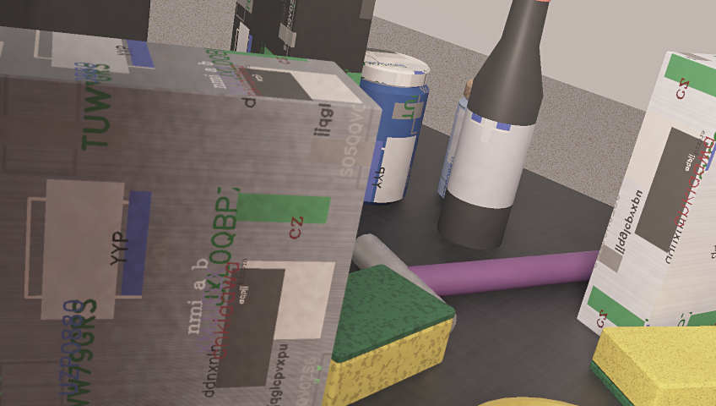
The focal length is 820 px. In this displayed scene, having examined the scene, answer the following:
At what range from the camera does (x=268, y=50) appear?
66.3 cm

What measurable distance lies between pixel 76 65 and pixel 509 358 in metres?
0.371

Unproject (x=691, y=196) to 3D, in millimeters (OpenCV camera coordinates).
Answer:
(219, -4, 538)

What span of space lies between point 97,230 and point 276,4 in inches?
15.13

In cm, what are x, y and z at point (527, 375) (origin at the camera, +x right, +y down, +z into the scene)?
(11.3, 11.4, 54.5)

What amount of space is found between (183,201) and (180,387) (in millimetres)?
85

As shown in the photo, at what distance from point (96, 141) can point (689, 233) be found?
1.356 feet

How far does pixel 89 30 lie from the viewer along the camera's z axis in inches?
108.19

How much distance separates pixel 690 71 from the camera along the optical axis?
535 millimetres

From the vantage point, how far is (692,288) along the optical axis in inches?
22.98

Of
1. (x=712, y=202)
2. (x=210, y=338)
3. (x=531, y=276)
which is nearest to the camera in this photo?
(x=210, y=338)

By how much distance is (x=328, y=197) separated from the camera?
32.4cm

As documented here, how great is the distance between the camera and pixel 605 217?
847 mm

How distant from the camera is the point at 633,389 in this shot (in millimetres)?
522

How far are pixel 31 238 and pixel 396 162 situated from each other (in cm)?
47.8

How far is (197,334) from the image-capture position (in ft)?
1.091

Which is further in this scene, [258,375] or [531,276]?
[531,276]

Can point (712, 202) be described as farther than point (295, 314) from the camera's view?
Yes

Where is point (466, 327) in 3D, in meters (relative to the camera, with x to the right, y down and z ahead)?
(0.078, 0.089, 0.587)

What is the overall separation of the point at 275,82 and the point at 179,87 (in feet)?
0.142

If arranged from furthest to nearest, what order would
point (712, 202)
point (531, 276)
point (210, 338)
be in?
point (531, 276) → point (712, 202) → point (210, 338)

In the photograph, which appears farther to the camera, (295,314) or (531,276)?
(531,276)

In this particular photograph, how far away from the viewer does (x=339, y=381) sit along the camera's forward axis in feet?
1.508
